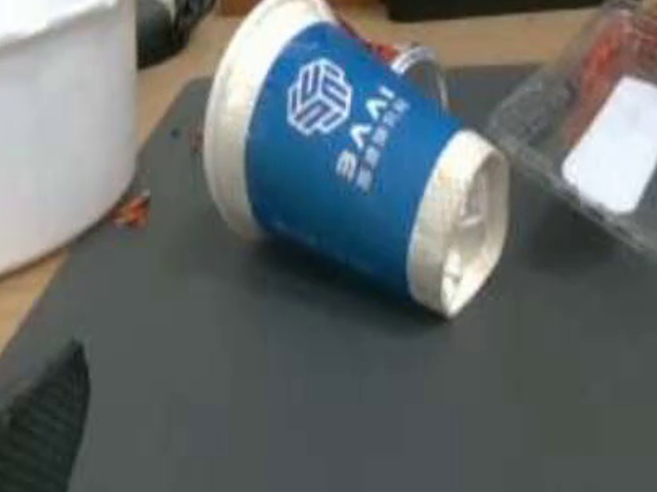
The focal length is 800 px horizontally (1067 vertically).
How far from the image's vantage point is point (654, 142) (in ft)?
1.248

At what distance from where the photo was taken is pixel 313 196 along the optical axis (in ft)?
1.076

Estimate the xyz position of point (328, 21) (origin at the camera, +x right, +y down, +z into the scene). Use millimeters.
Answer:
(0, -74, 356)

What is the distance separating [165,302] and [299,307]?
0.062 meters

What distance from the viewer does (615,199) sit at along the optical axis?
1.105 ft

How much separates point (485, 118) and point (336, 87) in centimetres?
19.4

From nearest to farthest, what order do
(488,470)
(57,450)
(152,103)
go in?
(57,450)
(488,470)
(152,103)

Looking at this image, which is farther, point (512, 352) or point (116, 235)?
point (116, 235)

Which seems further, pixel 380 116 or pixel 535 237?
pixel 535 237

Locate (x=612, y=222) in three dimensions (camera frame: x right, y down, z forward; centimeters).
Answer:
(11.0, -0.7, 30.6)

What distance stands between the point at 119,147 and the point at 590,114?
0.794 ft

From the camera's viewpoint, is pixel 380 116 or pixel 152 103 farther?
pixel 152 103

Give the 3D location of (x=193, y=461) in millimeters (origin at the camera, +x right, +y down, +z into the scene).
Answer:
(-47, 56, 275)

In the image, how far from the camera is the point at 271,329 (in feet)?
1.095

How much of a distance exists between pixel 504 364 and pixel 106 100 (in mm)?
223

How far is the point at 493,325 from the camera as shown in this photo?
322 millimetres

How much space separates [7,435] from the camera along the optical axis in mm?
97

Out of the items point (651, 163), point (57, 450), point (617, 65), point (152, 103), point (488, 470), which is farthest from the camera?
point (152, 103)

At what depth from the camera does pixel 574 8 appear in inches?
27.42

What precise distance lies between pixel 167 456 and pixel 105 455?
0.023 m

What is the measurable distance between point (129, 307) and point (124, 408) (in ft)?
0.209

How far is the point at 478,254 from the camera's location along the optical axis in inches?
13.48

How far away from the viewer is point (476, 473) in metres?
0.258
